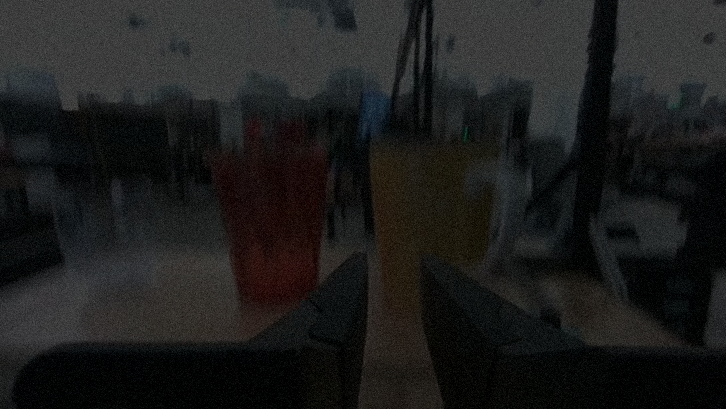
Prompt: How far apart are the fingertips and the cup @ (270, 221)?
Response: Distance is 16.9 centimeters.

